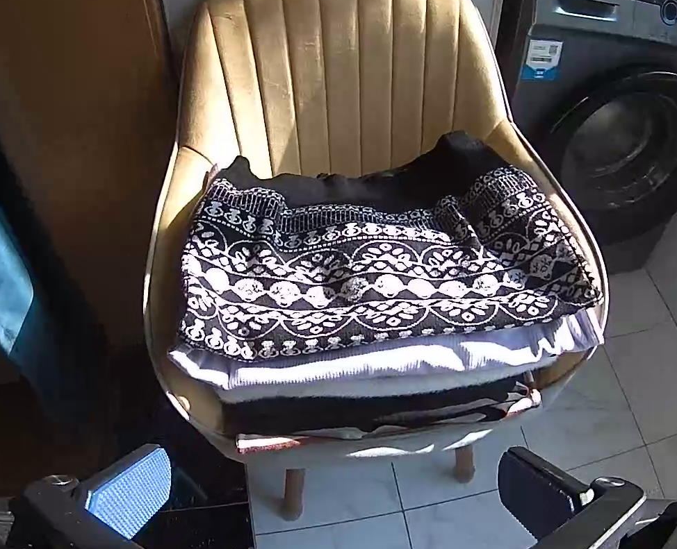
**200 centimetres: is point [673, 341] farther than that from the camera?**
no

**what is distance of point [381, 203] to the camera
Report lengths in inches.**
25.1

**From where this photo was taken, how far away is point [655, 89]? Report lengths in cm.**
82.4

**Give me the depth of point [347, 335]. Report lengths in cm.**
51.3

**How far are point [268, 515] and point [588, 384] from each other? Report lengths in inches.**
32.2

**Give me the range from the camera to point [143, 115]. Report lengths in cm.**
74.0

